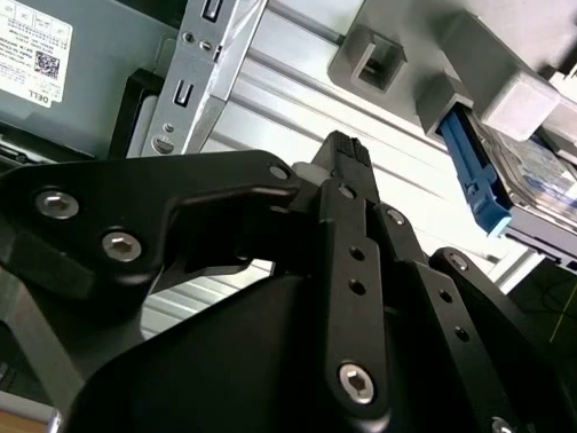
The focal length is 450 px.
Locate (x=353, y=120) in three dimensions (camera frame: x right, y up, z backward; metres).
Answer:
(0.054, 0.079, -0.370)

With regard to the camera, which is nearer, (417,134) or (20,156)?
(20,156)

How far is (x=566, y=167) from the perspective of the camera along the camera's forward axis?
308 mm

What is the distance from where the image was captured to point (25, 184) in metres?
0.076

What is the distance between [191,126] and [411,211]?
0.275 metres

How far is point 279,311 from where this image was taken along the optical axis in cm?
8.3

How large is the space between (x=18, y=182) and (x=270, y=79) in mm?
300

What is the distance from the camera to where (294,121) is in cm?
37.6

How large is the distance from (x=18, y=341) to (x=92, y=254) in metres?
0.022

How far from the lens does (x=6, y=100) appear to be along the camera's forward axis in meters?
0.210

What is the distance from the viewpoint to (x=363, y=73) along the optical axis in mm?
311

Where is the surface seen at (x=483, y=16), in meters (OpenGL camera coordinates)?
(0.138, 0.142, -0.305)

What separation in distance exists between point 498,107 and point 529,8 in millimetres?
153

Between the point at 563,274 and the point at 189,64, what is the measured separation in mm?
1617

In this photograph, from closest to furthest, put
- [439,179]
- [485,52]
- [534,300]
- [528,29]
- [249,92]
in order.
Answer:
[485,52] → [528,29] → [249,92] → [439,179] → [534,300]

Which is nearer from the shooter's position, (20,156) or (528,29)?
(20,156)

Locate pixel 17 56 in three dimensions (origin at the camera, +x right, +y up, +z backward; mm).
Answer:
(-117, 69, -197)

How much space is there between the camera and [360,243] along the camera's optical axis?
0.326 feet

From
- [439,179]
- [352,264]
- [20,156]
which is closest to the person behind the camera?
[352,264]

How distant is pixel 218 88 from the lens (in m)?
0.351

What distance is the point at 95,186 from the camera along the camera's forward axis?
3.27 inches

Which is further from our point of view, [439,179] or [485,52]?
[439,179]

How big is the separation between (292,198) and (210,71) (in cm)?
8.9
